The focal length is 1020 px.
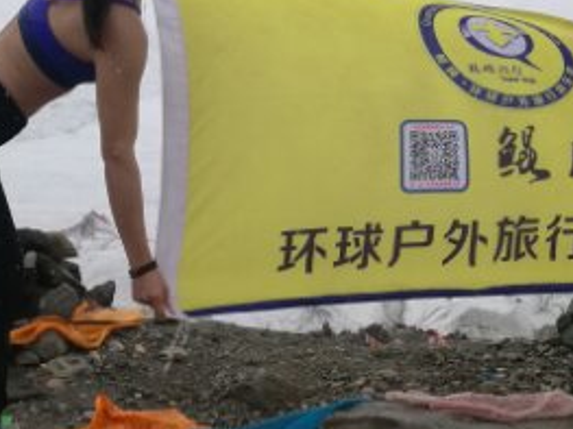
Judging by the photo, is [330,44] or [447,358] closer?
[330,44]

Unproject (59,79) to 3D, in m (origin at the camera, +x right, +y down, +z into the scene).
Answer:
(-0.59, -0.36, 2.72)

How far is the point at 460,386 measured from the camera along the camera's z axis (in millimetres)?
4021

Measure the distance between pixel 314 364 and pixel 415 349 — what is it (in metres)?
0.55

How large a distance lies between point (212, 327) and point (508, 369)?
1.43 meters

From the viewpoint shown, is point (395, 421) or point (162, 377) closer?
point (395, 421)

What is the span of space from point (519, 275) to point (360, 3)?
1043 mm

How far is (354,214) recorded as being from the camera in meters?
2.98

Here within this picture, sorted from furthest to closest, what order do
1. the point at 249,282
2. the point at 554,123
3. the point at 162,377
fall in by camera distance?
the point at 162,377 → the point at 554,123 → the point at 249,282

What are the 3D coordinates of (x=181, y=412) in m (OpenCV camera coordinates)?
(-0.38, 0.73, 3.78)

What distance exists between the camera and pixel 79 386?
4.03 m

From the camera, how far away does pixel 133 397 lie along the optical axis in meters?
3.98

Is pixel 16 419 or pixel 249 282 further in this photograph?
pixel 16 419

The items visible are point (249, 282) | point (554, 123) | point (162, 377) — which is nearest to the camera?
point (249, 282)

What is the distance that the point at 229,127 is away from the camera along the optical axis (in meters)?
2.95

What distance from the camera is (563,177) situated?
3.31 meters

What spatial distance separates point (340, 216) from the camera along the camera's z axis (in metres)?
2.97

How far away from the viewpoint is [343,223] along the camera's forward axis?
297 cm

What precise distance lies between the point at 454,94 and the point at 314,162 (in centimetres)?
57

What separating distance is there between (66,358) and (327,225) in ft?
5.68

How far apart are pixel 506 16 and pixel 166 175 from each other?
148 cm

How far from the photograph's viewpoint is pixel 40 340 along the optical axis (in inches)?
170

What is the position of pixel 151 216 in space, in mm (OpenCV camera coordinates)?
(-1378, 20, 10570)
